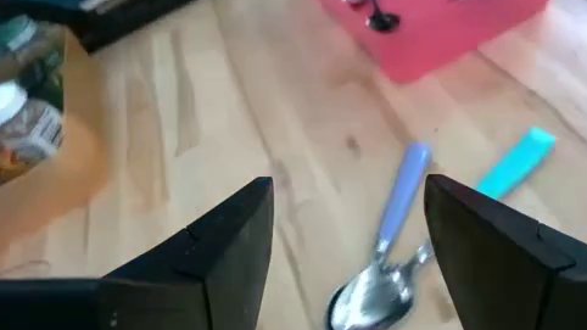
1. How far does the purple handle at (417, 157) sit from the gripper fingertips? Report lengths in m. Leave out the unit.
0.210
2. Forward distance along the approach axis, fingertips to the teal handle at (529, 152)? Report lengths in m. Leave out the unit.
0.166
3. Looking at the gripper, is the teal handle at (529, 152) off to its left or its right?
right
